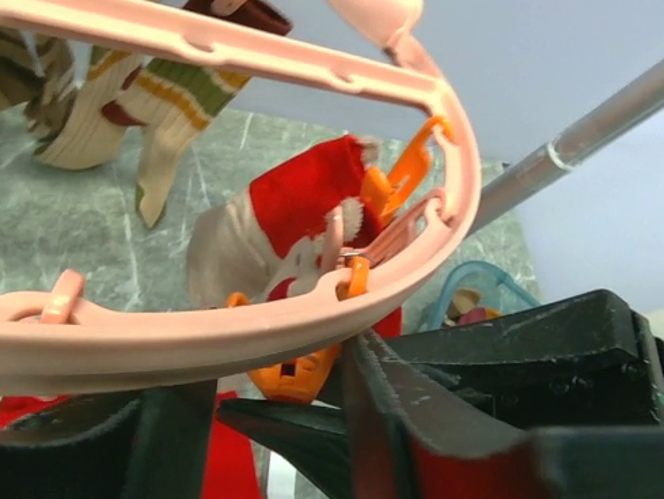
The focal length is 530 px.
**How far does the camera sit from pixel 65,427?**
About 7 cm

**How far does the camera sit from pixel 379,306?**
About 12 cm

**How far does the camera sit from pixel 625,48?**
About 71 cm

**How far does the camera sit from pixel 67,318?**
About 8 cm

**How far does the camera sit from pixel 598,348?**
About 15 cm

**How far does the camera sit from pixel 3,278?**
About 48 cm

